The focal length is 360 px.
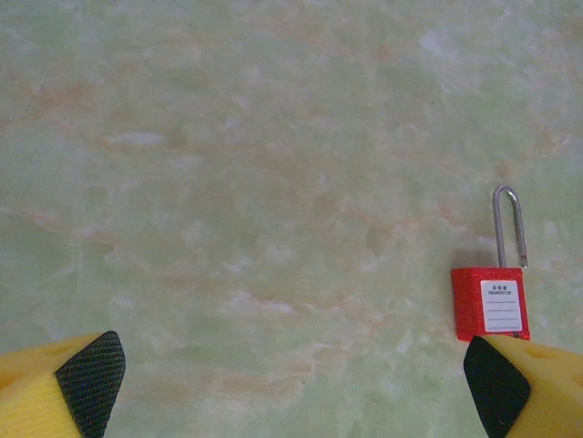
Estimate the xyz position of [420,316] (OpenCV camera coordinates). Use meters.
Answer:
(0.081, 0.061, 0.225)

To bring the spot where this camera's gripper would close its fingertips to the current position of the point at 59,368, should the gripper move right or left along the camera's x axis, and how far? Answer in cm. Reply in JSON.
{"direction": "left", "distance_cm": 4.7}

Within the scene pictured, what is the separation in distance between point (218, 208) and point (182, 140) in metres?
0.045

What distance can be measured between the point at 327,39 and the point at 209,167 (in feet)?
0.400

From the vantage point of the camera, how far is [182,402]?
0.184m

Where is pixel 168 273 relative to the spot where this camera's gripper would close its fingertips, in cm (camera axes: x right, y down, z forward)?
(-6.8, 0.0, 9.8)

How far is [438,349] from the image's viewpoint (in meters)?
0.224

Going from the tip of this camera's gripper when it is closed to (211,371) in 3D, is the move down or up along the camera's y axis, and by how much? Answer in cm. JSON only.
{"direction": "down", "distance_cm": 5.2}

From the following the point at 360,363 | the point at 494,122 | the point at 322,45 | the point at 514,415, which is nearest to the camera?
the point at 514,415

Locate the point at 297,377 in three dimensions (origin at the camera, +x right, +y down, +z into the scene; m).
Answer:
(0.003, 0.089, 0.201)

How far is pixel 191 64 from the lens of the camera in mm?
217

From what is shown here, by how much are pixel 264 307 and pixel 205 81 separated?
139 mm

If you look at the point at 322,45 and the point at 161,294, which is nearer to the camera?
the point at 161,294

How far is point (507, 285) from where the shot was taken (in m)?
0.220

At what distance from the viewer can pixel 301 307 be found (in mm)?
208

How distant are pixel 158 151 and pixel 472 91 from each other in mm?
227

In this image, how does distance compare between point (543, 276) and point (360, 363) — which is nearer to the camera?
point (360, 363)

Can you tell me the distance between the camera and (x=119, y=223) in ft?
0.629

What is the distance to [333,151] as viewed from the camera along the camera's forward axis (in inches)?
9.04

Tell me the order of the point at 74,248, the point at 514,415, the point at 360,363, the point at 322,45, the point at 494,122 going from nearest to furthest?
the point at 514,415 → the point at 74,248 → the point at 360,363 → the point at 322,45 → the point at 494,122

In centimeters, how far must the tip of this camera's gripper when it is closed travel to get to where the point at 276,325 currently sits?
11.2

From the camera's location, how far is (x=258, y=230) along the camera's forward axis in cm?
20.9

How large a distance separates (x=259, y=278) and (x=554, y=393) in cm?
15.5

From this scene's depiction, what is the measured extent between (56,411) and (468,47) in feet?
1.052

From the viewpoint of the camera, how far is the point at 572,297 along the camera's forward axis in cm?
25.6

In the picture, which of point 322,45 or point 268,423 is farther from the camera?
point 322,45

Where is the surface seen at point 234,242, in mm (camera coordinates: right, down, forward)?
(-33, 13, 205)
